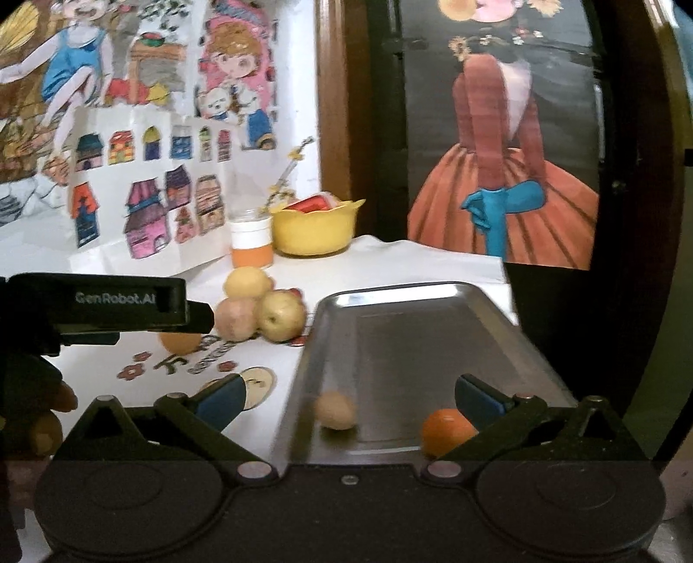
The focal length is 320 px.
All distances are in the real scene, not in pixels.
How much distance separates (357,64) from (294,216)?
0.51m

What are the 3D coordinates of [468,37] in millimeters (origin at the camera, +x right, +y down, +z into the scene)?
(349, -773, 671)

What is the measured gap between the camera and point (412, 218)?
0.95 meters

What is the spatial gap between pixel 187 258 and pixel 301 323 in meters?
0.28

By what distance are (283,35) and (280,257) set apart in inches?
22.78

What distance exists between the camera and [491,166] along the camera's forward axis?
31.95 inches

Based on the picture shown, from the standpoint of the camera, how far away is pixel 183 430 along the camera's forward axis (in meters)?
0.07

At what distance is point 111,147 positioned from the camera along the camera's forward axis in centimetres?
31.1

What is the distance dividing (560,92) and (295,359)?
1002mm

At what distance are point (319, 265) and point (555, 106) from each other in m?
0.82

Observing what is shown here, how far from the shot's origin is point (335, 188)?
0.76 metres

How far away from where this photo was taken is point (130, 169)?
34.8 cm

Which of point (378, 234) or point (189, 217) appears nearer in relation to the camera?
point (189, 217)

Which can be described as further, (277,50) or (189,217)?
(277,50)

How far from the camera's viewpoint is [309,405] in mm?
232

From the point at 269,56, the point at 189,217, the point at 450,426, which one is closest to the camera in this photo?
the point at 450,426

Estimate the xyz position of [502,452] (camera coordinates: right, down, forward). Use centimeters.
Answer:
(3.4, 3.4, 6.0)

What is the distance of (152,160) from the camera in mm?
376

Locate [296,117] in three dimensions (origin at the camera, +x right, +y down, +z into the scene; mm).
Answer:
(-135, -462, 725)

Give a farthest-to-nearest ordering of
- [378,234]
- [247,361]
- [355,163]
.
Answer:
[378,234]
[355,163]
[247,361]

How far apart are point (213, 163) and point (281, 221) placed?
171 mm

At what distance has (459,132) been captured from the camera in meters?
0.80

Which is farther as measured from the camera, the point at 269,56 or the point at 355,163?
the point at 355,163
